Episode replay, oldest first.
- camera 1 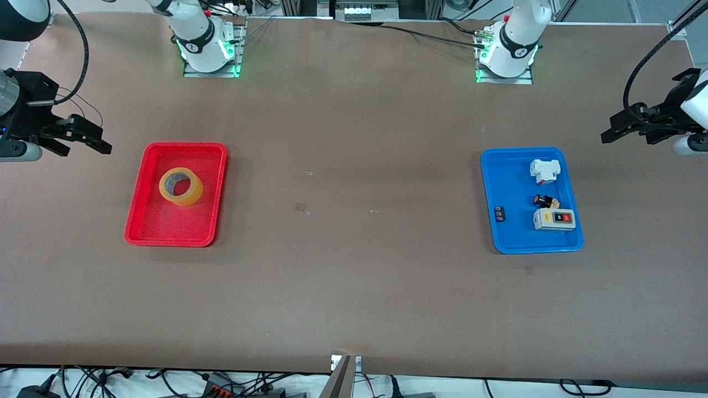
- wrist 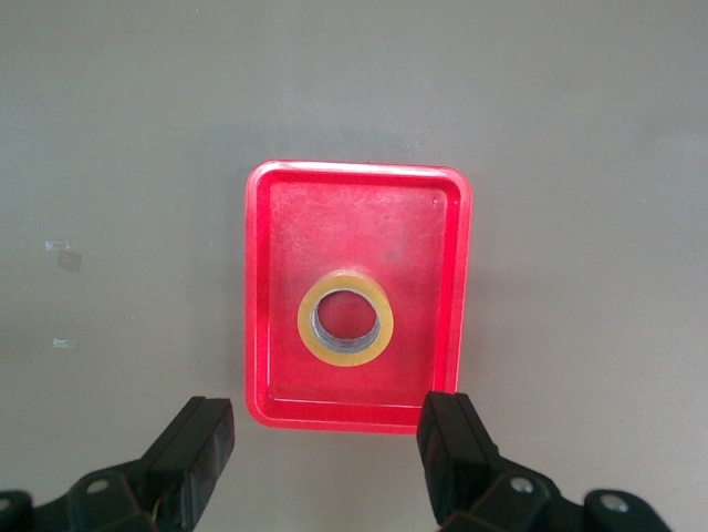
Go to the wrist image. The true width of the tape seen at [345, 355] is 4.4 inches.
